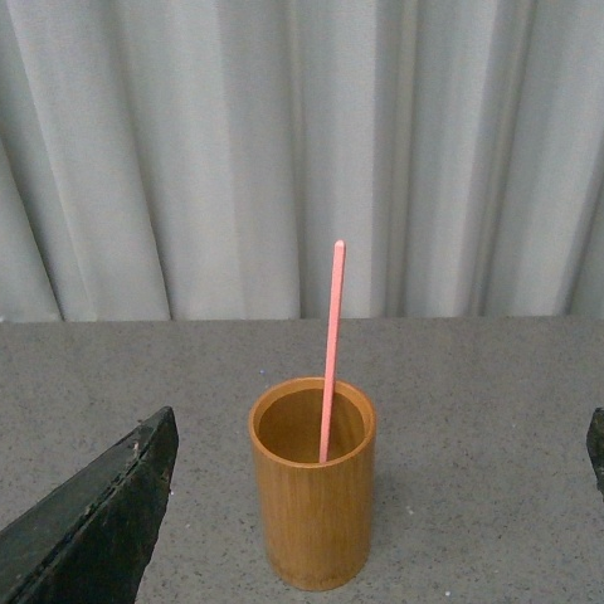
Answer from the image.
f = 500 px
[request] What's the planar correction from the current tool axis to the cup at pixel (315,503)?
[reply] Left: 1.8 centimeters / down: 18.0 centimeters
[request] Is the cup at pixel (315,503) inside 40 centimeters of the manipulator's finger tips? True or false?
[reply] True
